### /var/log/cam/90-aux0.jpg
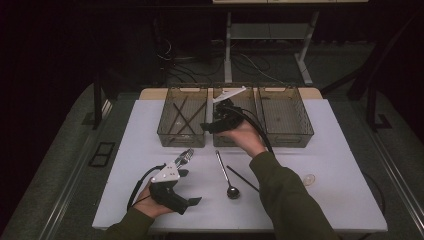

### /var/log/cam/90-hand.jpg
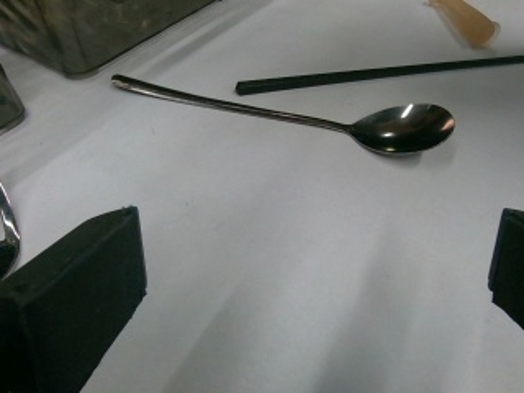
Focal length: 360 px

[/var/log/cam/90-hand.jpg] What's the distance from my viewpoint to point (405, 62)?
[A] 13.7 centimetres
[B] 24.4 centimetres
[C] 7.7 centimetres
[B] 24.4 centimetres

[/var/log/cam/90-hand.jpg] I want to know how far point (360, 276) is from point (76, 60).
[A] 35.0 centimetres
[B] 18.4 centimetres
[B] 18.4 centimetres

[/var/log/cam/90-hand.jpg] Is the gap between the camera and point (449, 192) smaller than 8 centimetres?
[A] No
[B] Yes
[A] No

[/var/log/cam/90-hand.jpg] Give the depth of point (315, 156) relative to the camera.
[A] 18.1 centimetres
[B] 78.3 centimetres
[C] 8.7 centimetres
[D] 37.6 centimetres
[A] 18.1 centimetres

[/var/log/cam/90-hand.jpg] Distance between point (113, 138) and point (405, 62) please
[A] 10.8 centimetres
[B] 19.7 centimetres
[B] 19.7 centimetres

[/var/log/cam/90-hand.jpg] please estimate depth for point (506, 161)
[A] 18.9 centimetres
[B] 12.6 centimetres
[A] 18.9 centimetres

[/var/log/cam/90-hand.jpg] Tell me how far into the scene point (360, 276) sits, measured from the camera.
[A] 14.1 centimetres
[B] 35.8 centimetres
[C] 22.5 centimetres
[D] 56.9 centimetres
[A] 14.1 centimetres

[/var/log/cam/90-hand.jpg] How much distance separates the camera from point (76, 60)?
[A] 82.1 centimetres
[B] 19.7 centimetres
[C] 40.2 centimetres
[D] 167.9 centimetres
[B] 19.7 centimetres

